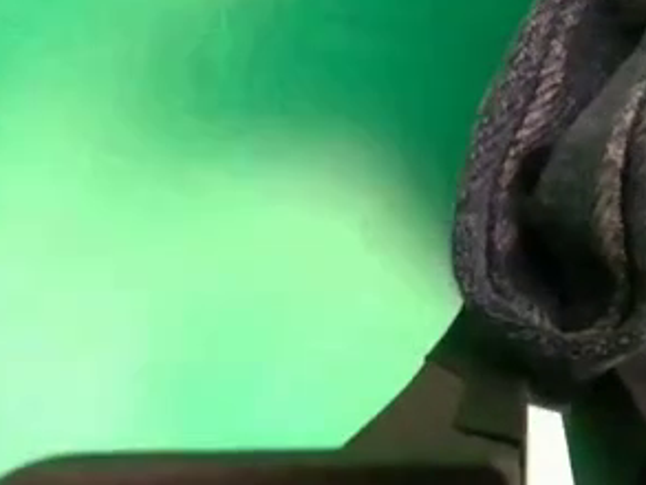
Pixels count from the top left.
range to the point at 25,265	12 cm
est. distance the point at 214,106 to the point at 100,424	6 cm
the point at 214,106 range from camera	12 cm
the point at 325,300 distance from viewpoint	14 cm
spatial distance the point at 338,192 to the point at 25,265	5 cm
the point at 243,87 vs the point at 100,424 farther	the point at 100,424
